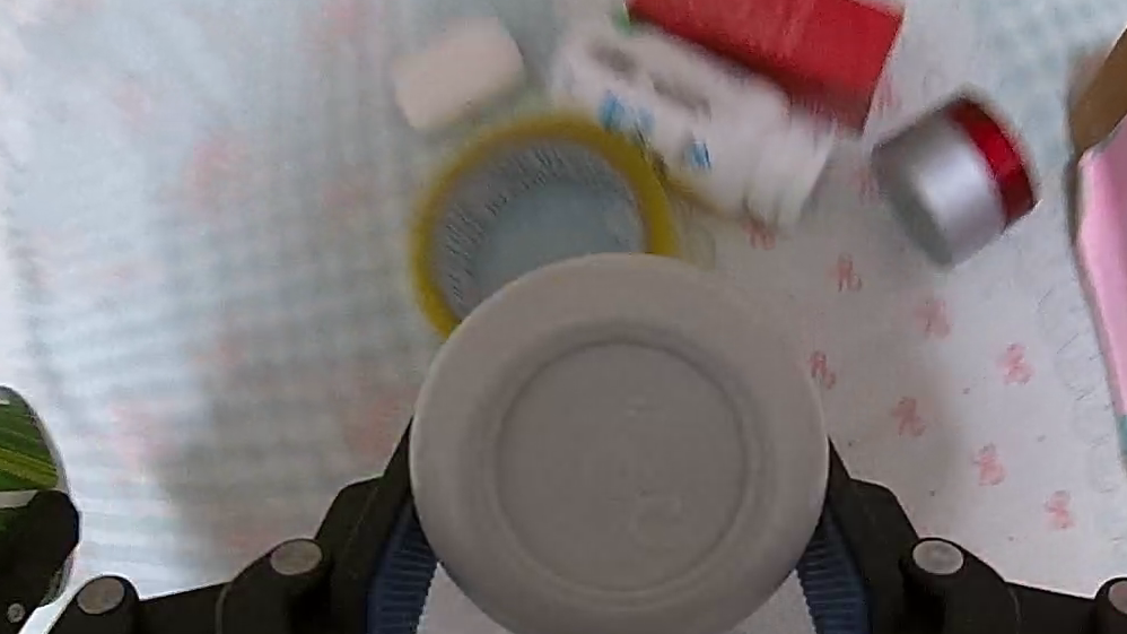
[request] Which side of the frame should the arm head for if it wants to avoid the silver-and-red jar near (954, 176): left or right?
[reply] left
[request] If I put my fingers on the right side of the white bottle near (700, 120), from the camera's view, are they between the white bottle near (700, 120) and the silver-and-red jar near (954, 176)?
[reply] yes
